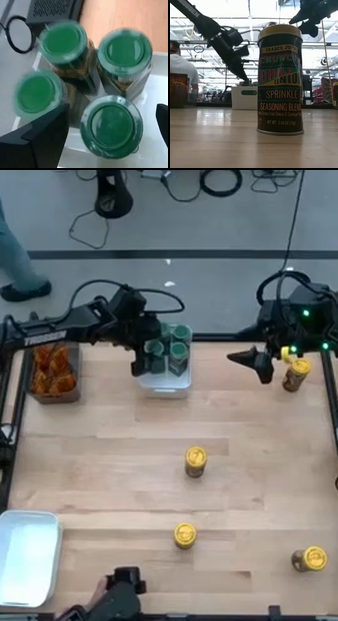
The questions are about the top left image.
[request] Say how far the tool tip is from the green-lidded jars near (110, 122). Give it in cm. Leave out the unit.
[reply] 0.9
